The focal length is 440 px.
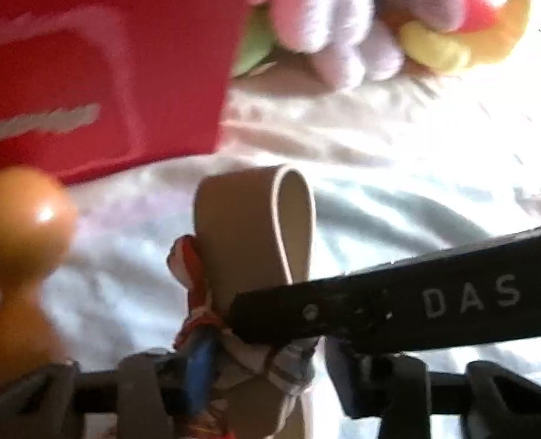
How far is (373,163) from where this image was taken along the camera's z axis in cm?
28.4

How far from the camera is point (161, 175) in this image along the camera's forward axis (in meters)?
0.24

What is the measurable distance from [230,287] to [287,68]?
0.697ft

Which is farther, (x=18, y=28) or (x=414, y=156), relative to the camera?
(x=414, y=156)

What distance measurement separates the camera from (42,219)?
17.1 centimetres

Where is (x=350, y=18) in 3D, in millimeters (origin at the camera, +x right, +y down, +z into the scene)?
(50, -129, 254)

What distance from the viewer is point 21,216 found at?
16.4cm

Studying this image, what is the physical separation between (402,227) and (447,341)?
0.19 meters

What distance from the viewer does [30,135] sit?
178mm

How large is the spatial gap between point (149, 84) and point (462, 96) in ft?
0.89

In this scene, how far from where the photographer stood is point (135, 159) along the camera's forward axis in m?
0.23

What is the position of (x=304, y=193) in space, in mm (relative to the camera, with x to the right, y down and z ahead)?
(11, -9, 148)

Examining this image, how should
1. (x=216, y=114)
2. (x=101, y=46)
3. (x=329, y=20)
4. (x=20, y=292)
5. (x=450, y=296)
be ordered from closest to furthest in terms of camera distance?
(x=450, y=296) → (x=101, y=46) → (x=20, y=292) → (x=216, y=114) → (x=329, y=20)

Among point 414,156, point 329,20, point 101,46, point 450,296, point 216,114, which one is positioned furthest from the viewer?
point 414,156

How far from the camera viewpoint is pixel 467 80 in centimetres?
35.1

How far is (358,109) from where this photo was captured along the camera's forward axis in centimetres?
30.4

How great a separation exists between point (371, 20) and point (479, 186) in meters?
0.15

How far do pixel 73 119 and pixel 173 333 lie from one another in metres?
0.11

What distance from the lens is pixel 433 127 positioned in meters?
0.32

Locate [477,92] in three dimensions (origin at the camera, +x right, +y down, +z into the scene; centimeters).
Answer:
(18.5, -11.5, 34.7)

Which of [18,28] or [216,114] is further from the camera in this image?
[216,114]

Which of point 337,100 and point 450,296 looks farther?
point 337,100

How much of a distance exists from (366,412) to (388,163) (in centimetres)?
21.6
